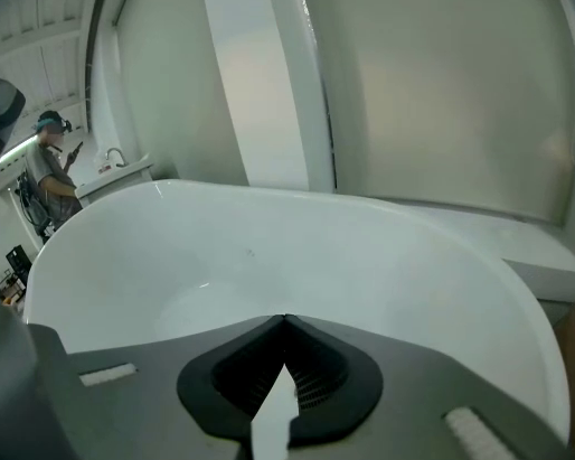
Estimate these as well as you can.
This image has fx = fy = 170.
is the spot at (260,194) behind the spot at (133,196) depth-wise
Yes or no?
No.

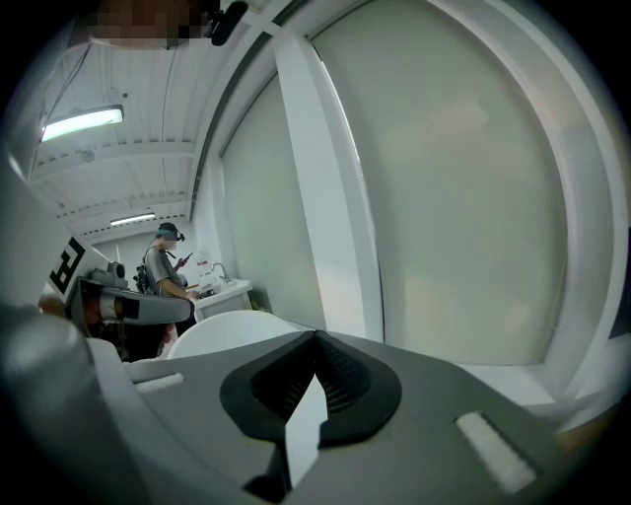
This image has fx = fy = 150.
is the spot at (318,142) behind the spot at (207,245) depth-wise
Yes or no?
No.

